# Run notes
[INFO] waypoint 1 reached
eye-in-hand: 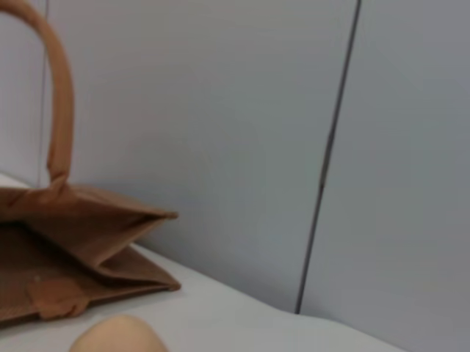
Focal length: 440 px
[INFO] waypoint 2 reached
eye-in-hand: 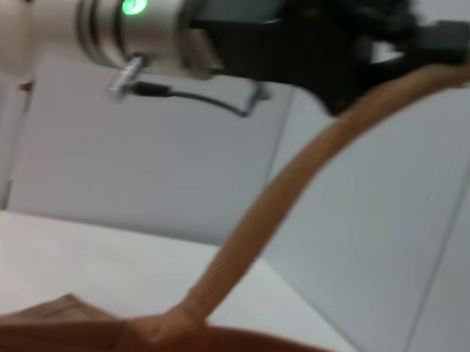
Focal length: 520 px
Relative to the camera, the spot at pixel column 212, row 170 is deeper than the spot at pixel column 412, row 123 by 24.4 cm.
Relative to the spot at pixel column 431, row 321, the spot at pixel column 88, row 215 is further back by 27.0 cm.
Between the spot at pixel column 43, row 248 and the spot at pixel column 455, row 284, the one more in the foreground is the spot at pixel column 455, row 284.
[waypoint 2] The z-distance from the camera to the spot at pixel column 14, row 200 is 75.9 cm.
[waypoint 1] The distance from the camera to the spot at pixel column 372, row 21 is 36.5 cm.
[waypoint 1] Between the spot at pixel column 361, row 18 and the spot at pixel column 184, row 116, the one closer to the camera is the spot at pixel column 361, row 18.
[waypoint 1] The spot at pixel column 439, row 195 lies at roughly 35.8 cm from the camera.
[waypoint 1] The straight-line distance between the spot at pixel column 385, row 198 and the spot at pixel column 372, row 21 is 14.7 cm.
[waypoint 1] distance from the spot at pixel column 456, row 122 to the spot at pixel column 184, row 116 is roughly 27.2 cm
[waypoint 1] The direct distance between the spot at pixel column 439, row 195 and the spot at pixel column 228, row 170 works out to 20.4 cm.
